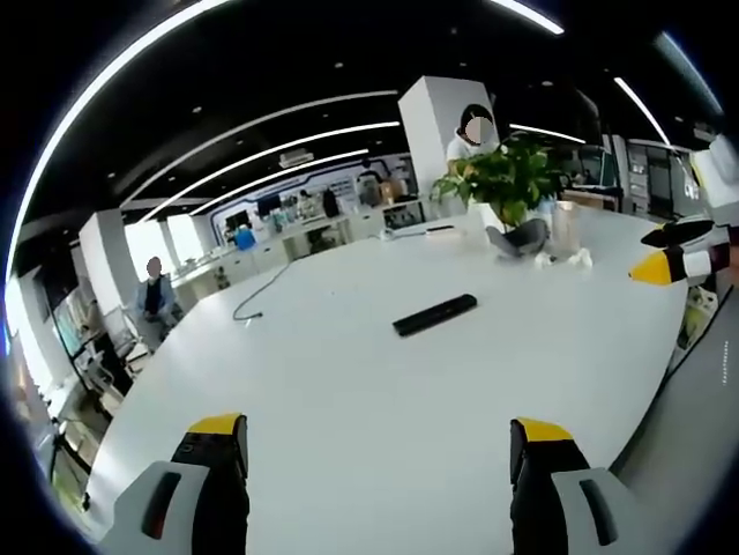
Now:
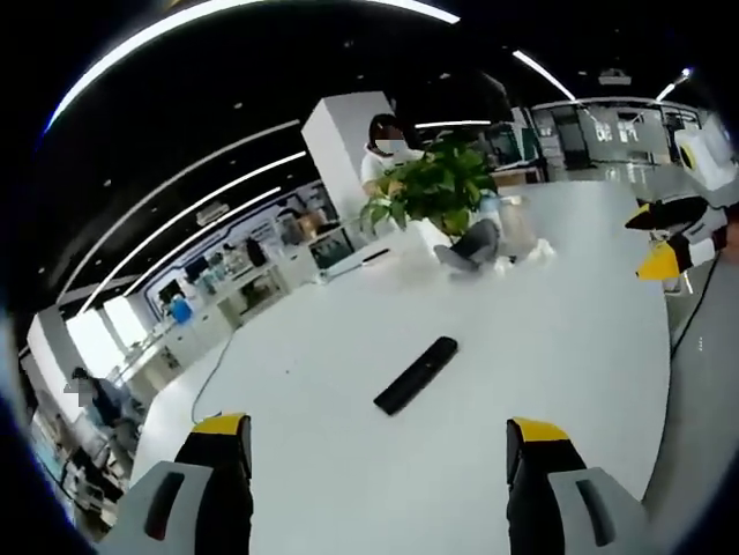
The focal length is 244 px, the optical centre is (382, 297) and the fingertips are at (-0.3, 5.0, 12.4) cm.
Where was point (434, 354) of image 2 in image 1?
[455, 304]
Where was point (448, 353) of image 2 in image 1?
[467, 306]
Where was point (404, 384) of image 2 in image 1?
[422, 318]
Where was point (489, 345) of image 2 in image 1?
[504, 311]
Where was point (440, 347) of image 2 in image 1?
[462, 300]
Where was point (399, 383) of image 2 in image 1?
[418, 317]
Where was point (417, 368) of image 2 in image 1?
[438, 309]
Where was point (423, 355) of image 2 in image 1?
[446, 302]
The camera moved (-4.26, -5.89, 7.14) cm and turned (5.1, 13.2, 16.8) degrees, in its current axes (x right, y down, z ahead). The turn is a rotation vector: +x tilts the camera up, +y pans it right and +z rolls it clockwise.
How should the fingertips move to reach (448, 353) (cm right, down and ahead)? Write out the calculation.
In image 1: (467, 306)
Lens distortion: too large to triangulate
Estimated depth ≈ 35.0 cm
Right of the camera ≈ 9.9 cm
Down from the camera ≈ 8.4 cm
From the fingertips = (right, down, depth) − fingertips = (9.9, 8.4, 35.0) − (-0.3, 5.0, 12.4) = (10.2, 3.4, 22.6) cm
Would closing now pinch that exact spot? no
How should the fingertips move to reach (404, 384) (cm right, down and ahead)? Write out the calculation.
In image 1: (422, 318)
Lens distortion: too large to triangulate
Estimated depth ≈ 32.8 cm
Right of the camera ≈ 3.1 cm
Down from the camera ≈ 12.3 cm
From the fingertips = (right, down, depth) − fingertips = (3.1, 12.3, 32.8) − (-0.3, 5.0, 12.4) = (3.4, 7.3, 20.4) cm
Would closing now pinch that exact spot? no
